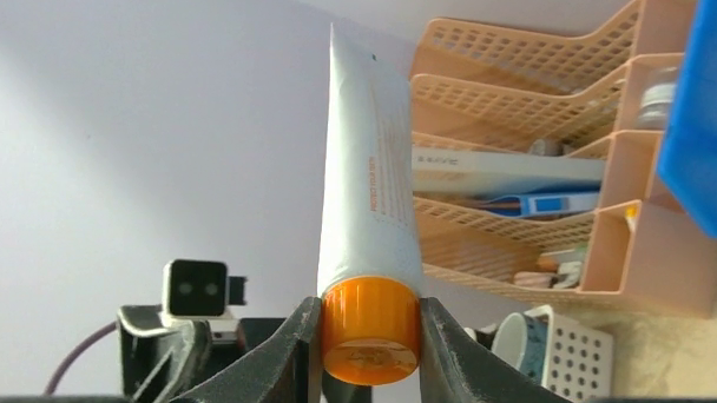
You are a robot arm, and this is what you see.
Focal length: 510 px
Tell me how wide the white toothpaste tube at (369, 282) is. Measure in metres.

0.029 m

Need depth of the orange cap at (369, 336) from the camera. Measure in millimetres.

133 mm

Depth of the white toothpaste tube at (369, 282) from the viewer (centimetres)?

14.0 cm

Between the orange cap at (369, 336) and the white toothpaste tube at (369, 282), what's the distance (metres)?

0.016 m

